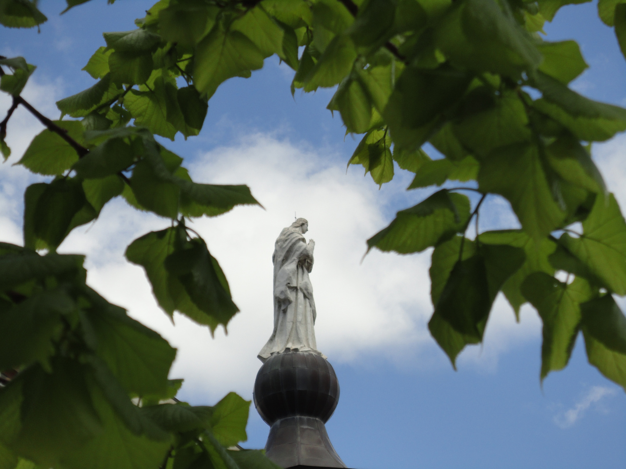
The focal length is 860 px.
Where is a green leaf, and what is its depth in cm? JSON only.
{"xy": [184, 271], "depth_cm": 59.0}
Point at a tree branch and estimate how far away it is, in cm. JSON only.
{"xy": [53, 127], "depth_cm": 65.6}
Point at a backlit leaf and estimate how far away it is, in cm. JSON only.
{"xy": [556, 315], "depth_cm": 57.3}
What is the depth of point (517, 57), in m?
0.464
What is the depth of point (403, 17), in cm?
52.0
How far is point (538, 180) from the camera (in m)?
0.501
